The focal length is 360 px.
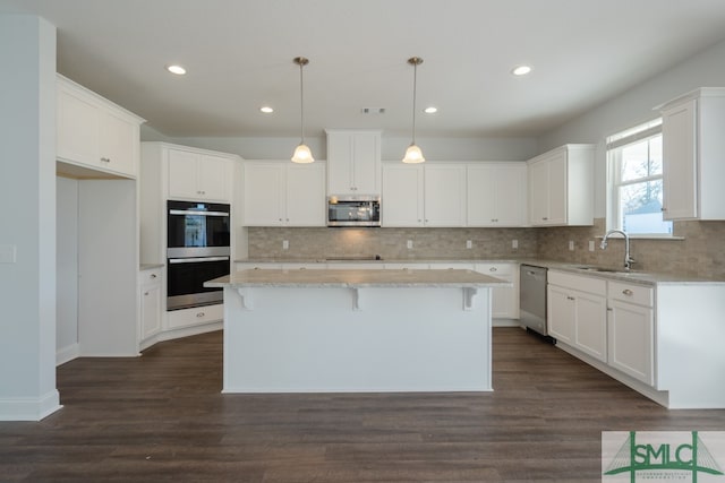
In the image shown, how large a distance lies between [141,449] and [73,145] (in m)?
2.35

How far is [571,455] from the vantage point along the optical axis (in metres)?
2.03

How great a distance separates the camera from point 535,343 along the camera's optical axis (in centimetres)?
418

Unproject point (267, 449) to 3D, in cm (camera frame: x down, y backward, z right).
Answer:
(122, -209, -55)

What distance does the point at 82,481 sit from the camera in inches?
71.7

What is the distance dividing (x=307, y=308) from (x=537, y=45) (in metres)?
2.73

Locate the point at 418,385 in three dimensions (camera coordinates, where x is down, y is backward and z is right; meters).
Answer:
(1.14, -2.85, 0.45)

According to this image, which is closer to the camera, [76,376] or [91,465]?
[91,465]

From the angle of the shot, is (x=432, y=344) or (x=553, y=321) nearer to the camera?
(x=432, y=344)

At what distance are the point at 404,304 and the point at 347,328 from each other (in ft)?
1.64

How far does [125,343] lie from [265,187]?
8.37 ft

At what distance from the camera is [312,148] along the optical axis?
17.7 feet

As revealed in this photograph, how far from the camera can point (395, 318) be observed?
2861 millimetres

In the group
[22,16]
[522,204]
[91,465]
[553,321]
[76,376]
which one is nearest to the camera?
[91,465]

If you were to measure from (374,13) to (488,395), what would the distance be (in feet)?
9.49

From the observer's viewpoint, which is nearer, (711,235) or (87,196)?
(711,235)

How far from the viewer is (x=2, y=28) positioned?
2.39 m

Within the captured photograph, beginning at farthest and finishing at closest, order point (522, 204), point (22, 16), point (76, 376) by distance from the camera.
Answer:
point (522, 204), point (76, 376), point (22, 16)

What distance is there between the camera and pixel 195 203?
4.42m

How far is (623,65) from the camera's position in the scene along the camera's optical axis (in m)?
3.09

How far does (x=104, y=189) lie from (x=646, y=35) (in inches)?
193

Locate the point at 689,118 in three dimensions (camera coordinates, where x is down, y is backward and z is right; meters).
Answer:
(-0.89, -2.59, 2.37)

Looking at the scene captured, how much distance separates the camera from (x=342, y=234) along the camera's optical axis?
17.8 feet
